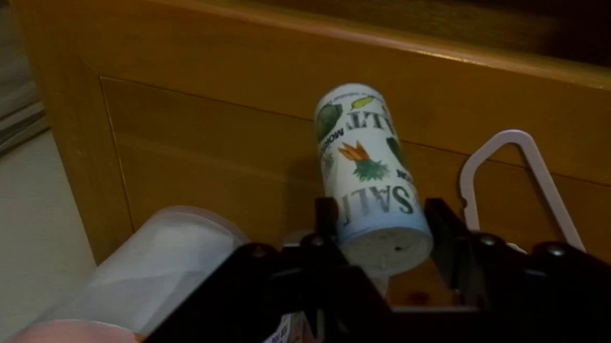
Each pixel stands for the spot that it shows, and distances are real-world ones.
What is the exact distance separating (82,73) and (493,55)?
38.2 cm

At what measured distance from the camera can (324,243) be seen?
12.5cm

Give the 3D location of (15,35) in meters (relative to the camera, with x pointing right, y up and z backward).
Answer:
(-0.621, 0.293, -0.840)

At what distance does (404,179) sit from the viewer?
167mm

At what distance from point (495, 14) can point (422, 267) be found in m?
0.335

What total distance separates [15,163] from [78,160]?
19.91 inches

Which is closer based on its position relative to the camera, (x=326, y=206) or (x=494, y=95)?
(x=326, y=206)

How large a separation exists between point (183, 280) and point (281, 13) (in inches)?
10.73

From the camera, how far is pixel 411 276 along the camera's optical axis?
0.453 metres

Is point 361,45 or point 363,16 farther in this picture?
point 363,16

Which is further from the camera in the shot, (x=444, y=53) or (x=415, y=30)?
(x=415, y=30)

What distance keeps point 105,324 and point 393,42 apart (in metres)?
0.337

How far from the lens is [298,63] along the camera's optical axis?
332mm

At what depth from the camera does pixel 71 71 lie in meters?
0.395

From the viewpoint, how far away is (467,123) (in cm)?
32.8

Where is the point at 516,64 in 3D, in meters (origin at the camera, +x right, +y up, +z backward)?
(0.161, 0.082, -0.295)

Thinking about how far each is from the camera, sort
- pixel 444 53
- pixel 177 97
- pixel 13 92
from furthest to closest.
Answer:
pixel 13 92, pixel 177 97, pixel 444 53

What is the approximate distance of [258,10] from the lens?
1.059 ft

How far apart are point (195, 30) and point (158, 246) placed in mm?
227

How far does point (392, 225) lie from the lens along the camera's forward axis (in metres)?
0.148

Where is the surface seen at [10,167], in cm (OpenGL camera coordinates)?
(-62.2, 0.8, -82.8)

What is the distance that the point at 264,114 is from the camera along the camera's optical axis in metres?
0.370

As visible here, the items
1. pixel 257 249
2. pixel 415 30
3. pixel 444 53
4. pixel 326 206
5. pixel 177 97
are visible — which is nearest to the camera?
pixel 257 249
